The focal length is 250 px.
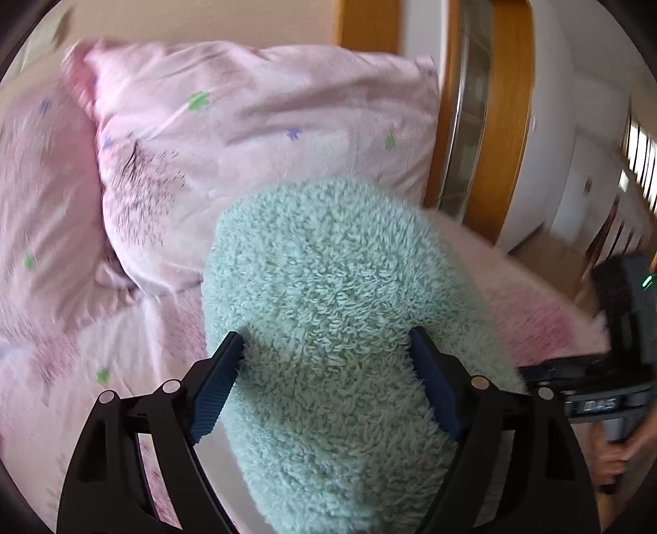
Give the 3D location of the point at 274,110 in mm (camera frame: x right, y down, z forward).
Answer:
(-57, -175, 234)

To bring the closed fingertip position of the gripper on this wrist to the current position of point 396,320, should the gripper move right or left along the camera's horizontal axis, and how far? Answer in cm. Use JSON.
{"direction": "right", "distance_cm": 3.1}

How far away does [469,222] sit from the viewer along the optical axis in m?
1.560

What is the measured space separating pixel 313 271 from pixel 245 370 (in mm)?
56

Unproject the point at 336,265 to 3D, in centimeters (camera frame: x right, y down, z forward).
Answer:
(0.5, -0.2, 12.0)

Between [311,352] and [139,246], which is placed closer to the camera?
[311,352]

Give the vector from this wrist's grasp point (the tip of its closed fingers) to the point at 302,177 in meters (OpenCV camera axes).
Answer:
(-0.031, -0.153, 0.177)

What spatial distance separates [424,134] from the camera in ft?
1.220

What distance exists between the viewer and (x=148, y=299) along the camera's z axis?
0.289 m

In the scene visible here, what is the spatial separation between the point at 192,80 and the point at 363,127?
0.726ft

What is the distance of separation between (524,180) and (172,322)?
1.984 metres

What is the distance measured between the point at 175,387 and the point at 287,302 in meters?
0.063

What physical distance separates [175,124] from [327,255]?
24.5cm

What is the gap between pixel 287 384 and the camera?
9.5cm

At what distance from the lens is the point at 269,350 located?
10.5 cm

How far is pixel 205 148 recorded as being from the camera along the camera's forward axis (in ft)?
0.803

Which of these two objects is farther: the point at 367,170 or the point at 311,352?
the point at 367,170

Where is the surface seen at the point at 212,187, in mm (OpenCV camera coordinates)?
(-139, -101, 274)

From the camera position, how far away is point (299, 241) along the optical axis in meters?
0.128

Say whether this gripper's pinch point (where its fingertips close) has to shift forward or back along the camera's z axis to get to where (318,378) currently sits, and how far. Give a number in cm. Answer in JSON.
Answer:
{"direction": "back", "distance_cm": 3.6}

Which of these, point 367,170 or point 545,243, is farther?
point 545,243

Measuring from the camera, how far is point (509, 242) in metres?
1.622

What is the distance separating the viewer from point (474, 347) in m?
0.101

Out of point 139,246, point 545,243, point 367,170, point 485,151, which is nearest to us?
point 139,246

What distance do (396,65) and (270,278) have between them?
37.6 cm

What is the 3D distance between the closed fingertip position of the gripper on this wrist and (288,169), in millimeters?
236

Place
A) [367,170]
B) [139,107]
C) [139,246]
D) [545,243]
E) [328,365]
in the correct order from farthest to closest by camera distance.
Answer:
[545,243] → [367,170] → [139,246] → [139,107] → [328,365]
